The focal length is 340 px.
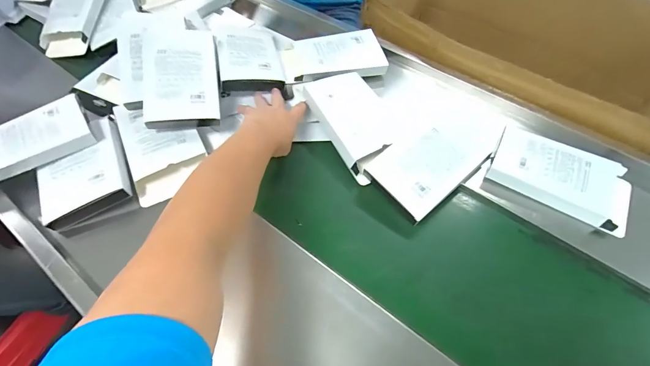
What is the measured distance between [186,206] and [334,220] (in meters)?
0.272

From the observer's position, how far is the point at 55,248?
0.497 metres

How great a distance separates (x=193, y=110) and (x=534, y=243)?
1.911 ft

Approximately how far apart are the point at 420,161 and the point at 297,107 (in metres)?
0.236

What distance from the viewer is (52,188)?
0.516 metres

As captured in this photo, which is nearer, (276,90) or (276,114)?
(276,114)

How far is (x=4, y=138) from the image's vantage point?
0.538m

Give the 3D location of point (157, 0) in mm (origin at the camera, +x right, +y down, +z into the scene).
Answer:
(-410, -446, 837)

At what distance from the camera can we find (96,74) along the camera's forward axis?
27.47 inches

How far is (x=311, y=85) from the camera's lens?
2.098 feet

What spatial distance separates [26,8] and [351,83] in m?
0.865

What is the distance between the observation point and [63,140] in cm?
54.9

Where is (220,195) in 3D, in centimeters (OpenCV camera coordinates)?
(-10.7, 1.3, 34.7)

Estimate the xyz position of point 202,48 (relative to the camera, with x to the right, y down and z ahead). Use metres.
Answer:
(-0.225, -0.247, 0.630)

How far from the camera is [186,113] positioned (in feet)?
1.865

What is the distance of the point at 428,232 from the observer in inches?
21.52

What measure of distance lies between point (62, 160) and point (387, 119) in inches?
21.24

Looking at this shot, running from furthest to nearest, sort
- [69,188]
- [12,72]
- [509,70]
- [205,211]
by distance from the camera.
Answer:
1. [12,72]
2. [509,70]
3. [69,188]
4. [205,211]

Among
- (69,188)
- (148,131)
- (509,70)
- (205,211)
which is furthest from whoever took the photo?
(509,70)

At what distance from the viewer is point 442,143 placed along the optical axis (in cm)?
56.9

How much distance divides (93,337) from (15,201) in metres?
0.477

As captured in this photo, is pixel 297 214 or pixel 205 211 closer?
pixel 205 211

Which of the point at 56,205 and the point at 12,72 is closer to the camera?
the point at 56,205
